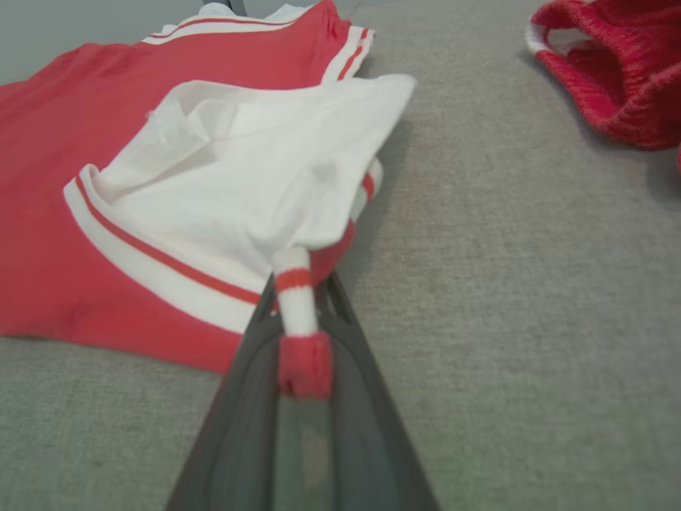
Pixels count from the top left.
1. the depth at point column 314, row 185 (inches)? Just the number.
4.3
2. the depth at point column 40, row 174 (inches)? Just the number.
6.8
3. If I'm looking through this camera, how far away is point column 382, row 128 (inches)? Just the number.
5.0
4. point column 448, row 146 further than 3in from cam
yes
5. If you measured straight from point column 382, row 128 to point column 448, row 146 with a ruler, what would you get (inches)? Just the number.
1.5
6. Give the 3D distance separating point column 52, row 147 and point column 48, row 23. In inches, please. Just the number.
23.1
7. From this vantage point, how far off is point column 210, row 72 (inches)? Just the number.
8.4
